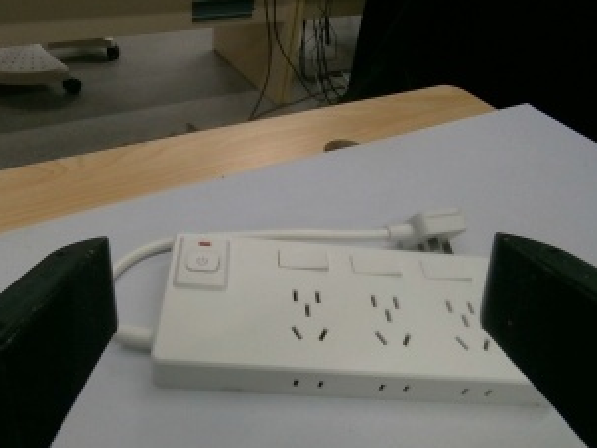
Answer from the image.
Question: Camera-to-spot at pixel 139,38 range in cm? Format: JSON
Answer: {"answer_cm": 206}

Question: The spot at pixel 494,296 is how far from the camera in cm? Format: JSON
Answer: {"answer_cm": 10}

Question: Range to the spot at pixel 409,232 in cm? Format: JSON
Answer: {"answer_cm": 29}

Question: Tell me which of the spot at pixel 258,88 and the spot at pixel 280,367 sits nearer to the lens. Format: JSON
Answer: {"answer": "spot at pixel 280,367"}

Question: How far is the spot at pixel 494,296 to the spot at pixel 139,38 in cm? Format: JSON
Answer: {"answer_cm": 232}

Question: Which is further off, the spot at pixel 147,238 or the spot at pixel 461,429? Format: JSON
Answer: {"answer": "spot at pixel 147,238"}

